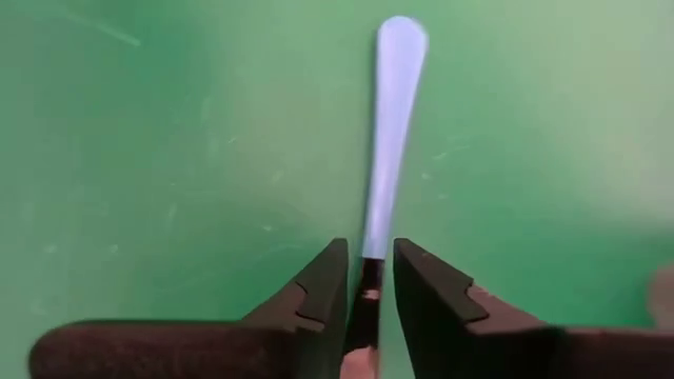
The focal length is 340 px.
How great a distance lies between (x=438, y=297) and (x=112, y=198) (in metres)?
0.113

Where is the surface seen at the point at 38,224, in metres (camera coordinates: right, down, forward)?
(-0.101, 0.011, 0.114)

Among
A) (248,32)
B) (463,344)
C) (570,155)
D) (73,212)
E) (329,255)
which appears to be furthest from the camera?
(570,155)

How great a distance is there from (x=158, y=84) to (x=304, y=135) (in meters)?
0.058

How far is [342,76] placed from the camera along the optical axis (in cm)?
14.3

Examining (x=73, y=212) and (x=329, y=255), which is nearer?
(x=329, y=255)

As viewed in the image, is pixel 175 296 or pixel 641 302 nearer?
pixel 175 296

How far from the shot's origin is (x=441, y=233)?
14.1cm

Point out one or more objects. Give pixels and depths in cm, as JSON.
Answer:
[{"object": "light blue handle", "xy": [392, 126], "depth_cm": 14.2}]

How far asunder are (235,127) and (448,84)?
94 mm

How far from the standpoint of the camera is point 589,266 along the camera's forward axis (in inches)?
6.00

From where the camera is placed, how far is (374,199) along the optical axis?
0.447ft

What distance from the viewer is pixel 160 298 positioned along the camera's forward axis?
117 mm

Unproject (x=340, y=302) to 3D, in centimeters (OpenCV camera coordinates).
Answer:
(0.1, 2.5, 7.5)

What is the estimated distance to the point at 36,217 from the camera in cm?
11.4

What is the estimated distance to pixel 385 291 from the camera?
0.433ft

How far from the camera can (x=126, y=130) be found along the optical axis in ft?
0.405

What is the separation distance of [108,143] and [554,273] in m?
0.187
